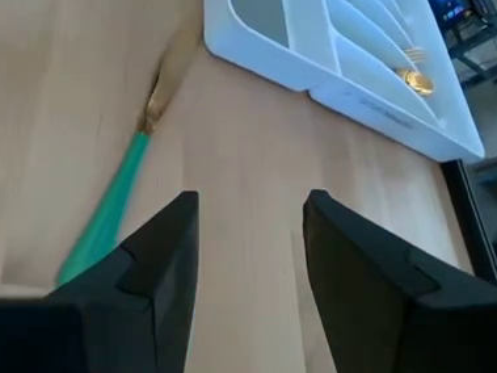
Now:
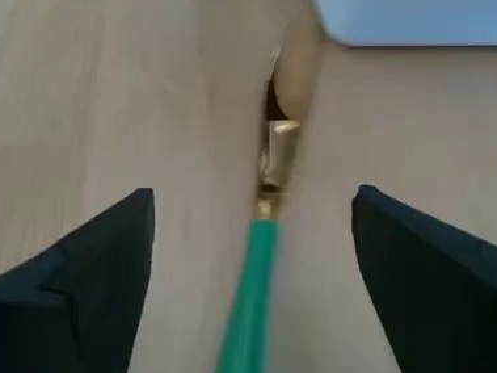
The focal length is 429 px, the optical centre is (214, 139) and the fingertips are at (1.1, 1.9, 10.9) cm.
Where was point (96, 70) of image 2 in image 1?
[57, 0]
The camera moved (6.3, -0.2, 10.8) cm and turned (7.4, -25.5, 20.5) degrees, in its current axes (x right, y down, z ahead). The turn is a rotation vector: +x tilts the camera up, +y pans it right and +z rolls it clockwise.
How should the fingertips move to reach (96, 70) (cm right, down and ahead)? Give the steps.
Same point in image 1: (57, 0)
Lens distortion: small
Without the rotation = (57, 0) rotated by (-7.4, 25.5, -20.5) degrees = (227, 91)
Shift in x = 227 - 96 = 131 px
Pixels from centre = 227 - 214 = 13 px
Depth = (focal length × move right - pixels from centre × move ahead) / shift = (429 × 6.3 - 13 × 10.8) / 131 = (2702.7 - 140.4) / 131 = 2562.3 / 131 = 19.6 cm
Right of the camera = (x - centre x) × depth / focal length = (96 - 214) × 19.6 / 429 = -5.4 cm
Down from the camera = (y - centre y) × depth / focal length = (70 - 139) × 19.6 / 429 = -3.2 cm
From the fingertips = (right, down, depth) - fingertips = (-5.4, -3.2, 19.6) - (1.1, 1.9, 10.9) = (-6.5, -5.1, 8.7) cm
Would the fingertips close on that exact spot? no
